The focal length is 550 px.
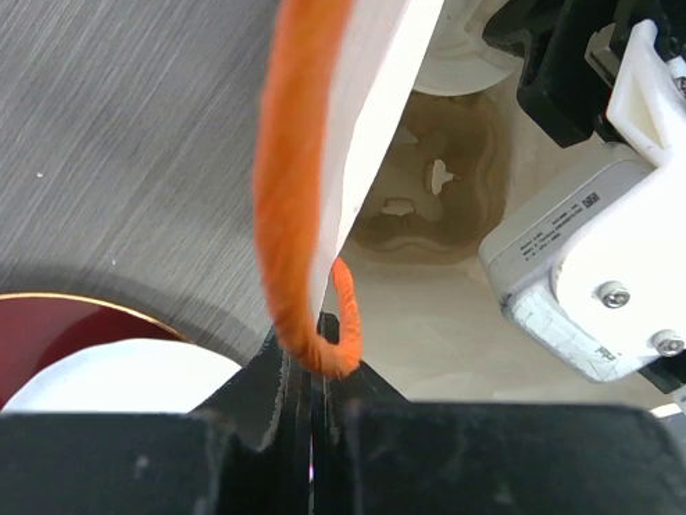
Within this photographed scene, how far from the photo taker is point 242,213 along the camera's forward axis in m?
0.378

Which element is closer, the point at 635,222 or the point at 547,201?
the point at 635,222

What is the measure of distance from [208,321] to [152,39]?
193 millimetres

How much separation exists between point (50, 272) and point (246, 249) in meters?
0.132

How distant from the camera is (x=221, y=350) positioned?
0.400m

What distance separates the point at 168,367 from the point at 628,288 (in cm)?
30.3

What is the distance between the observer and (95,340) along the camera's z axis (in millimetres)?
364

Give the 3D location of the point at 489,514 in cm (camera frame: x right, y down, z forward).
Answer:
(0.8, 1.5, 3.1)

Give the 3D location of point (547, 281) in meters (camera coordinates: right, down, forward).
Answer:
(0.044, 0.005, 0.120)

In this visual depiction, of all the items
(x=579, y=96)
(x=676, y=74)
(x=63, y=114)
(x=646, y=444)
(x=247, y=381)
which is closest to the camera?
(x=646, y=444)

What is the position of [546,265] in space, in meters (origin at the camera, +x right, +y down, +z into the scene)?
(0.044, 0.002, 0.120)

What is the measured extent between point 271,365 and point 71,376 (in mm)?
293

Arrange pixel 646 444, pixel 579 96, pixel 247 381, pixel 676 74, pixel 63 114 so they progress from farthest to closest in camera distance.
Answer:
pixel 63 114 > pixel 579 96 > pixel 676 74 > pixel 247 381 > pixel 646 444

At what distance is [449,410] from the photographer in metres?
0.036

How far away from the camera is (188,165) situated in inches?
14.21

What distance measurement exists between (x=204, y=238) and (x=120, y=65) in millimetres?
123

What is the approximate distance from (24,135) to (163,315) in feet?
0.487

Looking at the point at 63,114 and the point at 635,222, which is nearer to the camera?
the point at 635,222

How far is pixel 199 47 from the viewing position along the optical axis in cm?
34.4

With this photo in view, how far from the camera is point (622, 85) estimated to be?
11.5 centimetres

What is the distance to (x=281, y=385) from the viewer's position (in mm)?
91

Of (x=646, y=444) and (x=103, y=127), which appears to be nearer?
(x=646, y=444)

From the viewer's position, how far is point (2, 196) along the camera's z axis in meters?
0.340
